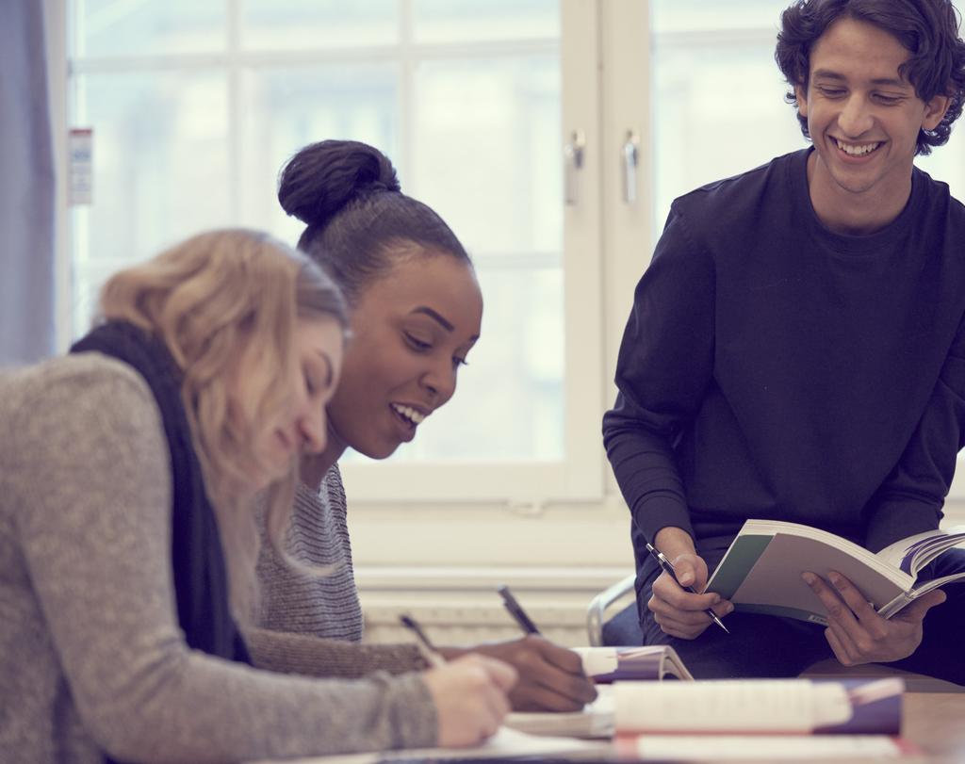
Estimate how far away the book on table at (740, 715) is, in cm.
222.8
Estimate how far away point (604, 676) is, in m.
2.49
